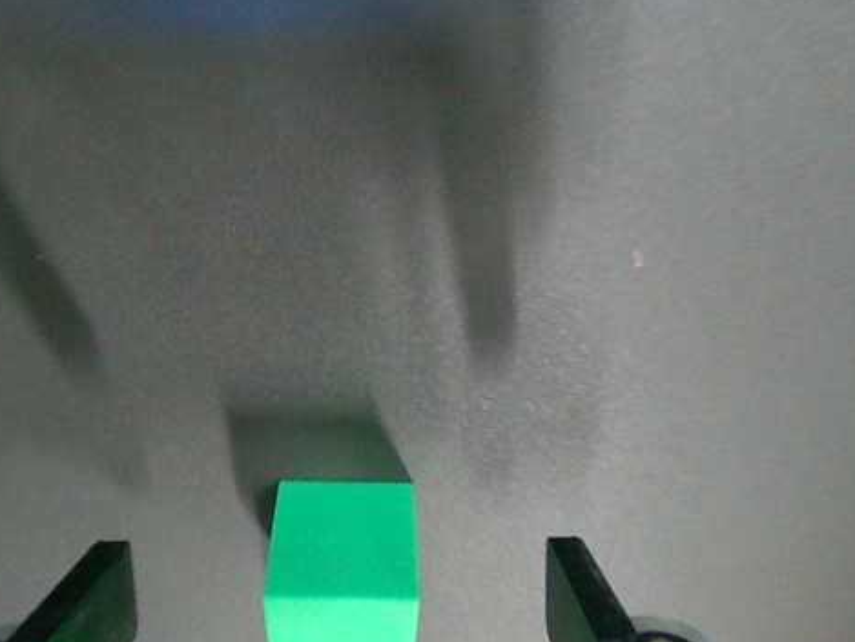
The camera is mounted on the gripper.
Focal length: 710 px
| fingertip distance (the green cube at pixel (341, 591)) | 7 mm |
